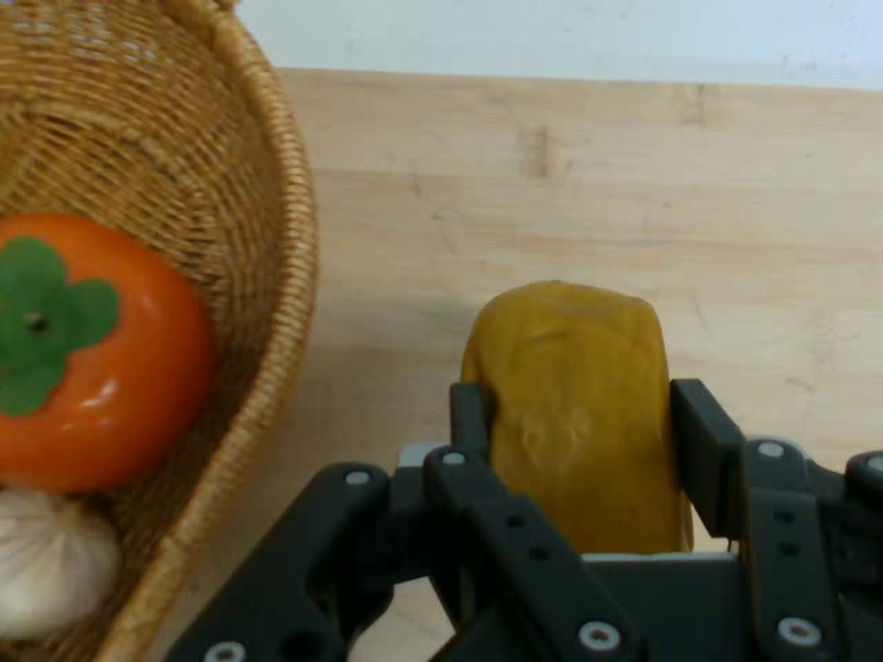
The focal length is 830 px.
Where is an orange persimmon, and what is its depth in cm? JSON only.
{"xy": [97, 352], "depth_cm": 24.6}
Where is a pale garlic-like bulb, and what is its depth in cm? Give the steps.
Location: (48, 559)
Opposite edges: (60, 495), (60, 635)
Size in the image = 635 − 495 = 140 px
True size ≈ 4.2 cm
Distance from the camera = focal length × true size / size in the image = 830 × 4.2 / 140 = 24.9 cm
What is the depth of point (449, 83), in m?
0.351
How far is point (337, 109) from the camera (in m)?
0.348
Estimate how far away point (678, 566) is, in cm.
11.6
